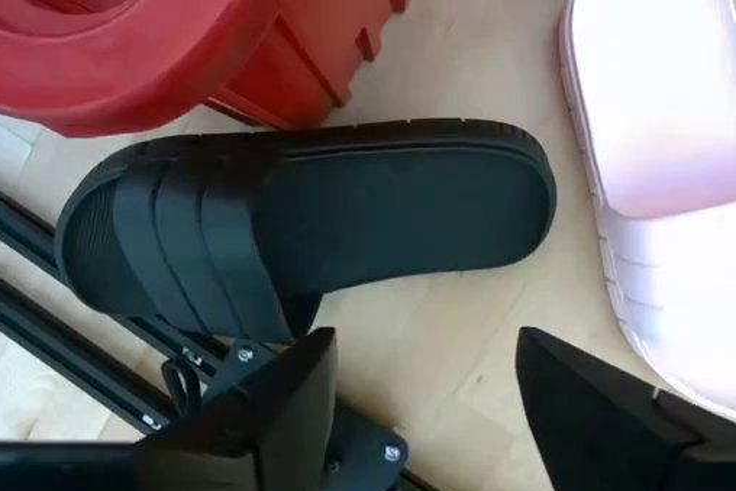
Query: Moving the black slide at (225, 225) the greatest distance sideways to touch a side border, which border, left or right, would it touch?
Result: Right.
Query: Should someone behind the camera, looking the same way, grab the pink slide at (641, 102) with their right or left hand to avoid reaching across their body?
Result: Right.
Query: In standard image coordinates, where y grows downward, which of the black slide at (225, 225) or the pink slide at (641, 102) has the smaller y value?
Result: The pink slide.
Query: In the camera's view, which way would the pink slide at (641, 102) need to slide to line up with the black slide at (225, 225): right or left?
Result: Left.
